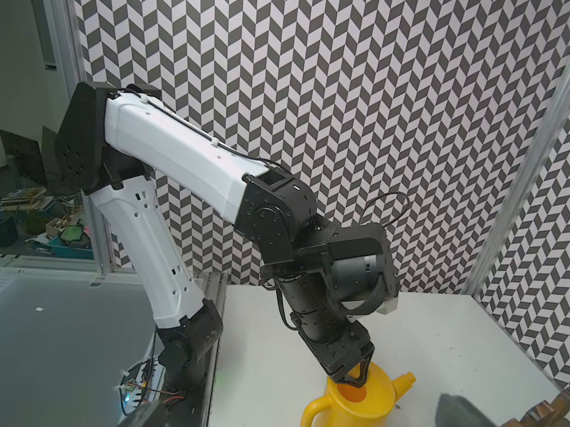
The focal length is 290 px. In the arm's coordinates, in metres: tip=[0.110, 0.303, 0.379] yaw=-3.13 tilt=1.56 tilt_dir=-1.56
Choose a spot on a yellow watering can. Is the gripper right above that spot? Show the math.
Yellow watering can: pixel (356, 410)
Going straight down, the gripper lands: below the picture
Gap right in the picture: about 0.134 m
Gap up in the picture: about 0.184 m
Picture right, in the arm's axes = (cos(yaw), sin(yaw)) = (cos(-3.13), sin(-3.13)) = (-1.000, -0.012)
Picture up, in the arm's axes = (-sin(yaw), cos(yaw)) = (0.012, -1.000)
Move = gap right * picture right + gap up * picture up = 0.134 * (-1.000, -0.012) + 0.184 * (0.012, -1.000) = (-0.132, -0.186) m
Target = tip + move = (0.110, 0.303) + (-0.132, -0.186) = (-0.022, 0.117) m
Length of the move = sqrt((-0.132)^2 + (-0.186)^2) = 0.228 m
Lined up (within 0.02 m)? 0.228 >= 0.02, so no
